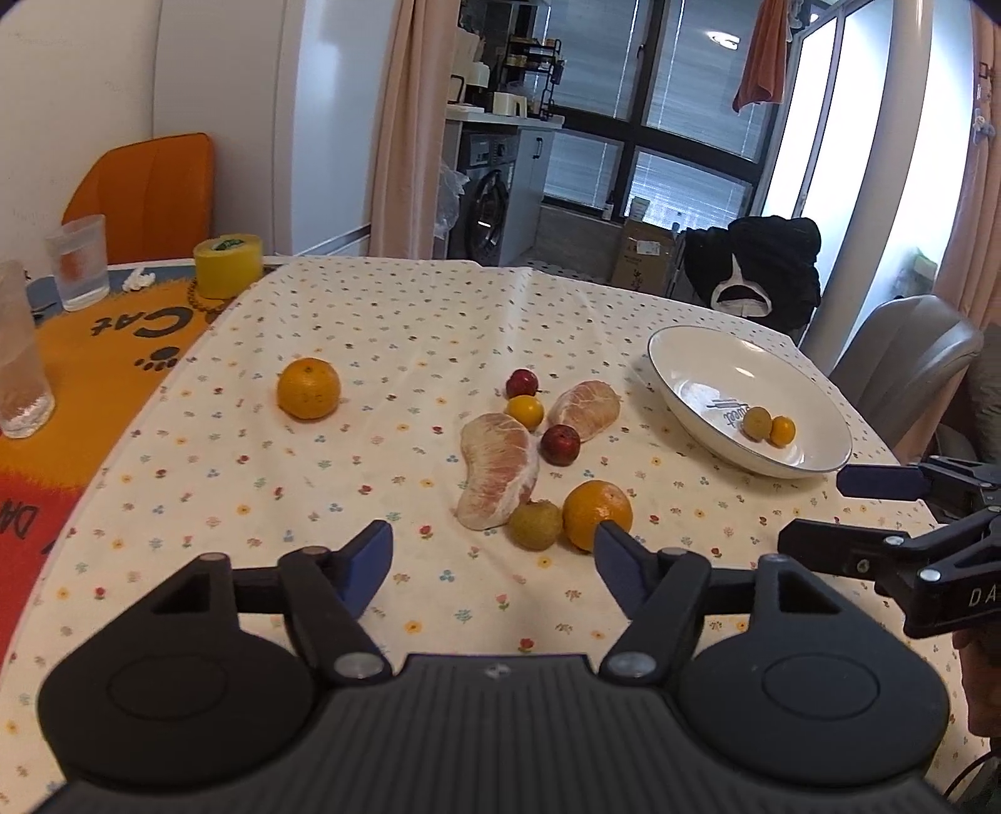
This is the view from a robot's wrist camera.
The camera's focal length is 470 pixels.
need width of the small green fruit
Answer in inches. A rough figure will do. 1
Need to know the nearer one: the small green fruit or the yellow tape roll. small green fruit
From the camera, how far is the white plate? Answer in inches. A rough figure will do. 16
